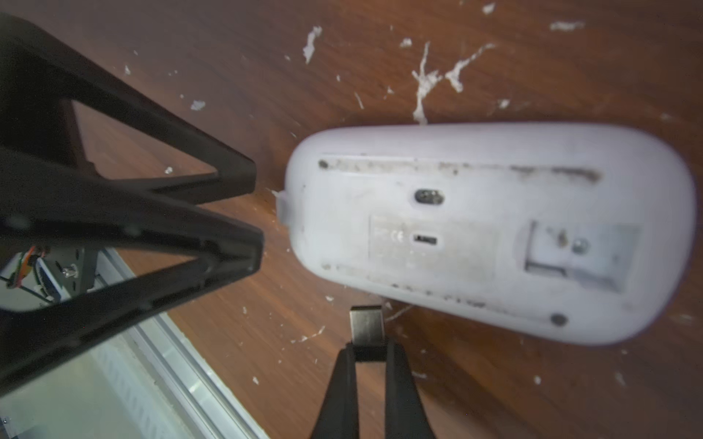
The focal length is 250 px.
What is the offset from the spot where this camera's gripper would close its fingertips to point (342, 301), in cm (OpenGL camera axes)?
(-1.0, 1.5, -2.1)

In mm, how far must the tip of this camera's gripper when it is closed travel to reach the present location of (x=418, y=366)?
25

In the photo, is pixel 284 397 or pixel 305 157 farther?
pixel 284 397

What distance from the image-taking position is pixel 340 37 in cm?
10.2

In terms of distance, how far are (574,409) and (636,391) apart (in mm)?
18

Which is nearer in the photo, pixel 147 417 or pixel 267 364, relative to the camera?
pixel 267 364

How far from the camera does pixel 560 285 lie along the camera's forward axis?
0.205 feet

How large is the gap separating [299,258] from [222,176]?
4.7cm

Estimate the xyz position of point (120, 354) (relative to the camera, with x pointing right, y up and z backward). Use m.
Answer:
(-0.231, -0.118, -0.234)

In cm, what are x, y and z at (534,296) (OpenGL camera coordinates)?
(4.5, -1.8, -6.5)

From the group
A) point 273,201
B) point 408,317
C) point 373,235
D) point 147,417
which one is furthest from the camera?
point 147,417

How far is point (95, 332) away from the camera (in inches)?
2.56

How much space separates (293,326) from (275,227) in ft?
0.166

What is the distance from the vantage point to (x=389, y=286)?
8.2 cm

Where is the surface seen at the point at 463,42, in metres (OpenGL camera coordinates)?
(0.034, 0.057, -0.083)

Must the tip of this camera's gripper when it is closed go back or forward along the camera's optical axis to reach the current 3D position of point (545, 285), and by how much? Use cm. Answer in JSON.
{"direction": "back", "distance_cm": 3.2}

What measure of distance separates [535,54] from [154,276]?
0.126 metres

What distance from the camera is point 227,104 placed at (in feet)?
0.444

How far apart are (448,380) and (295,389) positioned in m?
0.086

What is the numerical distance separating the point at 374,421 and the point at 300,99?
14.4 centimetres

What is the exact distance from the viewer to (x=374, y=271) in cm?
8.2

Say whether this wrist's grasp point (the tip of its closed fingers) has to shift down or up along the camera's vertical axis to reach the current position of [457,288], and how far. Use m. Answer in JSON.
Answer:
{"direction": "up", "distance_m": 0.032}

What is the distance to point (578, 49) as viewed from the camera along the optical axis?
7.1 cm

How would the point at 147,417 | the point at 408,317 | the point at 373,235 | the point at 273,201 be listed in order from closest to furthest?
the point at 373,235
the point at 408,317
the point at 273,201
the point at 147,417

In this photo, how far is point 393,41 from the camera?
0.093 m

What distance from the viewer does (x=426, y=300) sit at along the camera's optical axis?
0.078 metres
